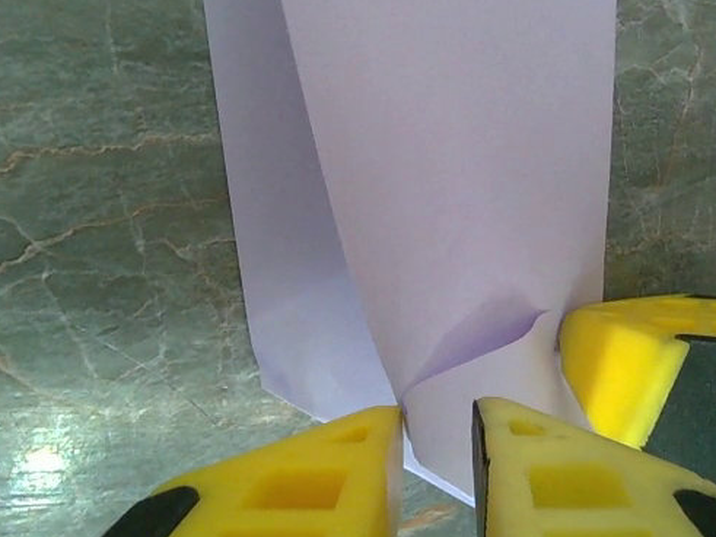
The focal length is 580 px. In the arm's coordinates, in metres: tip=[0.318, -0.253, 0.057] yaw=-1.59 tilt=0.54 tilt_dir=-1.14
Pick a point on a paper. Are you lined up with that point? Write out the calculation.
Paper: pixel (448, 41)
Spot straight below the gripper: (348, 332)
Error right in the picture ~ 0.027 m
Error up in the picture ~ 0.065 m
Picture right, in the arm's axes = (cos(yaw), sin(yaw)) = (cos(-1.59), sin(-1.59)) = (-0.019, -1.000)
Picture up, in the arm's axes = (-sin(yaw), cos(yaw)) = (1.000, -0.019)
Move = error right * picture right + error up * picture up = 0.027 * (-0.019, -1.000) + 0.065 * (1.000, -0.019) = (0.064, -0.028) m
Target = tip + move = (0.318, -0.253) + (0.064, -0.028) = (0.382, -0.281) m
Distance to move = sqrt(0.064**2 + (-0.028)**2) = 0.070 m
Lined up (within 0.02 m)? 0.070 >= 0.02, so no
